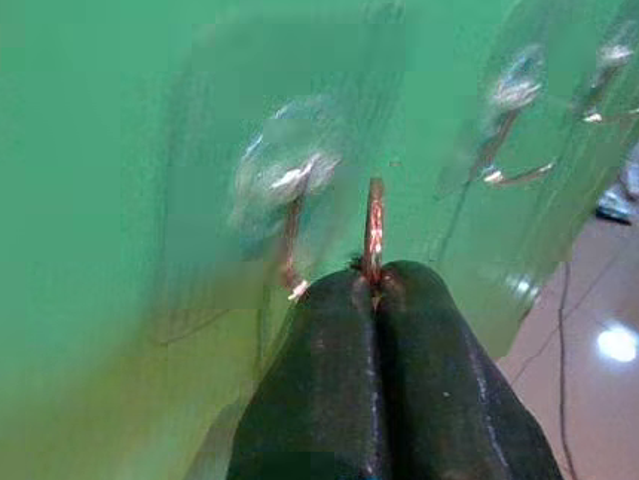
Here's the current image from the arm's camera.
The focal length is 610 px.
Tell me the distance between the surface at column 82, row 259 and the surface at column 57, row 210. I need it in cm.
1 cm
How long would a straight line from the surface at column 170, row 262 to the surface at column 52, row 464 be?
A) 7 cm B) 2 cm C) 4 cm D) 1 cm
C) 4 cm
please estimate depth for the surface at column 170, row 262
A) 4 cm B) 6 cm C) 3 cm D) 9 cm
D) 9 cm
